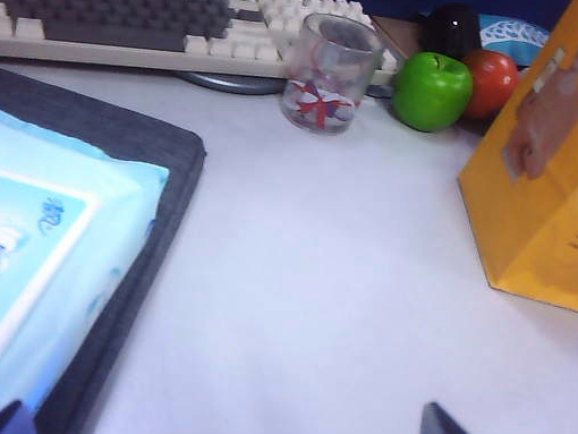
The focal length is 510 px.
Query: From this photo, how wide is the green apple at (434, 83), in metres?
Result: About 0.077 metres across.
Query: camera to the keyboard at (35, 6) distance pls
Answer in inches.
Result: The camera is 17.8 inches from the keyboard at (35, 6).
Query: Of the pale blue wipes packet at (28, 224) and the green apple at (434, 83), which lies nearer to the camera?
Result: I'd say the pale blue wipes packet.
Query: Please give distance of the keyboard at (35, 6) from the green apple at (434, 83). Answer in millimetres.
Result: 381 millimetres or so.
